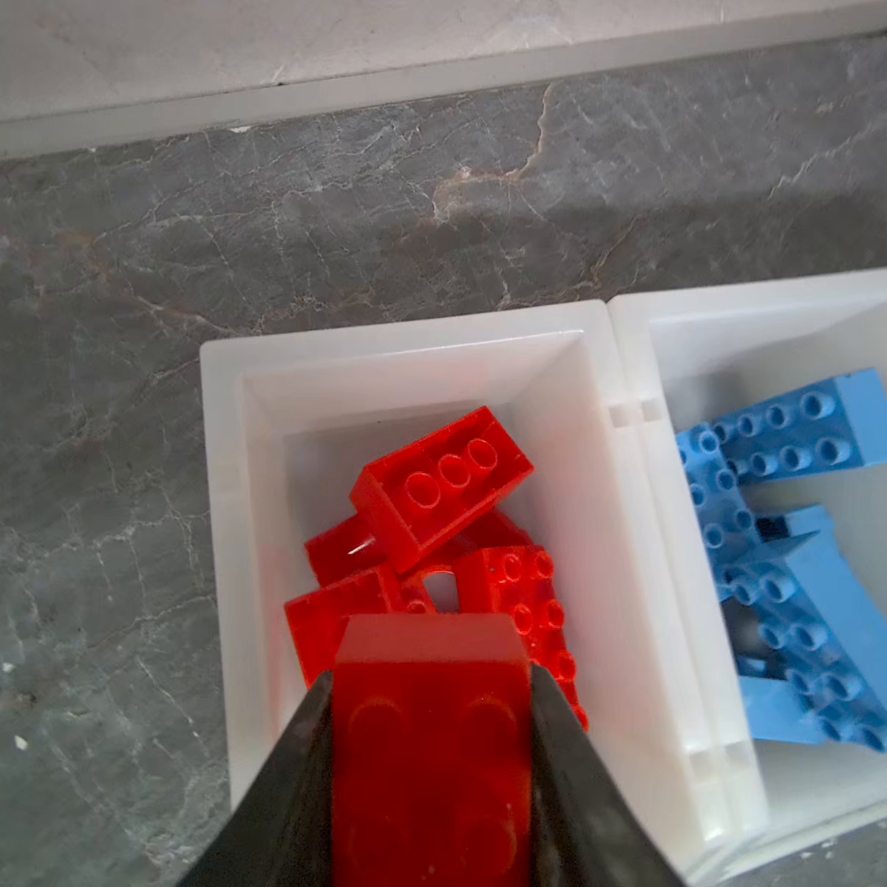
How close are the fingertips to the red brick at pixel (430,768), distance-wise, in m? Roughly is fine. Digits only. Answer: 0.02
